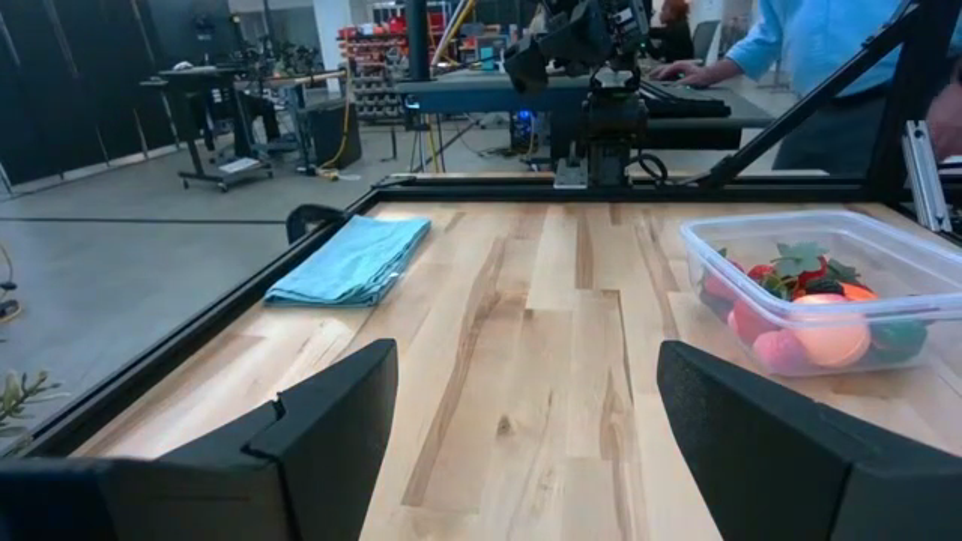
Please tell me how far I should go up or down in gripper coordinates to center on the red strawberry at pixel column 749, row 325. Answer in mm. 115 millimeters down
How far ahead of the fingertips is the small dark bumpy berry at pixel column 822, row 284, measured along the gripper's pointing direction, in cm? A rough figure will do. Roughly 30 centimeters
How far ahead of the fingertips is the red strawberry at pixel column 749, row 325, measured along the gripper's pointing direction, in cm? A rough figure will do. Roughly 25 centimeters
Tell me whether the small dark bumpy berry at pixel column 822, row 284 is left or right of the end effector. Right
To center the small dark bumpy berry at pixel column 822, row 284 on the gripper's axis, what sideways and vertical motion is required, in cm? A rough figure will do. 29 centimeters to the right / 10 centimeters down
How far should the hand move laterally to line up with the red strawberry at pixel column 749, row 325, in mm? 200 millimeters to the right
